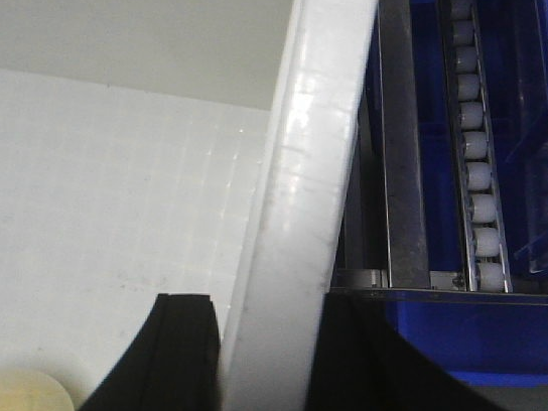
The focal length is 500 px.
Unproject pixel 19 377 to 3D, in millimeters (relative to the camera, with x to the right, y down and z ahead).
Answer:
(-150, 101, 294)

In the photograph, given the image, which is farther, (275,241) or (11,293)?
(11,293)

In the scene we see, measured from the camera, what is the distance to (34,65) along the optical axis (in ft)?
1.087

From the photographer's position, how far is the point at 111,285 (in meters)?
0.321

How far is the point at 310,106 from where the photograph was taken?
9.4cm

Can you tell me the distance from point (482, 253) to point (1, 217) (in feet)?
1.365

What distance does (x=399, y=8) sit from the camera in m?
0.529

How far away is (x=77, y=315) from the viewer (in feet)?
1.099

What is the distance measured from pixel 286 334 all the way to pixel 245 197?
0.819ft

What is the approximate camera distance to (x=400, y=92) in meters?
0.512

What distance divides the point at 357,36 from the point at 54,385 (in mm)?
284

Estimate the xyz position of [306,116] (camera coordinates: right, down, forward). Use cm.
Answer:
(0.6, -1.7, 9.4)

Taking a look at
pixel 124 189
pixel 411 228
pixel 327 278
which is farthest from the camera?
pixel 411 228

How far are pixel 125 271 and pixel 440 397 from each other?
0.869 feet

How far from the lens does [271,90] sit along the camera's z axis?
31.9 cm

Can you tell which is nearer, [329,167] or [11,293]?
[329,167]

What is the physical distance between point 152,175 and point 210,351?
0.237m

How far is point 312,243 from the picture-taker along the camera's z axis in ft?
0.293

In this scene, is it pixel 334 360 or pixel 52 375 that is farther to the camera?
pixel 52 375

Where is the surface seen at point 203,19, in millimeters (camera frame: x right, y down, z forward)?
(-32, -84, 224)

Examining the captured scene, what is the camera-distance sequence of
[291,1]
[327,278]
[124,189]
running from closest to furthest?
[327,278]
[291,1]
[124,189]

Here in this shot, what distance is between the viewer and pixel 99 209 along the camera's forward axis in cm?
31.7

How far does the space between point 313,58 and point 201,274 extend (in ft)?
0.805
